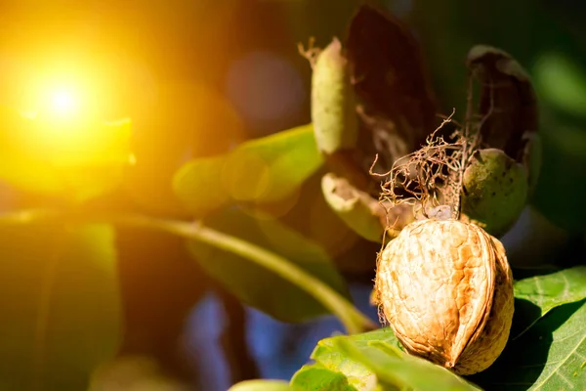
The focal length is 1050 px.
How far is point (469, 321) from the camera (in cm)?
25.5
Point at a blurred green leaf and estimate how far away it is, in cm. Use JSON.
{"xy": [263, 279], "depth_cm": 36.7}
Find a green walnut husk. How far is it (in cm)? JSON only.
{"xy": [333, 101], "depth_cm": 29.1}
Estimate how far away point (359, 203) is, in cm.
28.6
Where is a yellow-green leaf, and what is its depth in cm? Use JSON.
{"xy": [249, 171], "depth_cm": 34.8}
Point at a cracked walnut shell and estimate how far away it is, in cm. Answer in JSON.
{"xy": [447, 292], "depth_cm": 25.9}
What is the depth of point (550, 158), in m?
0.345
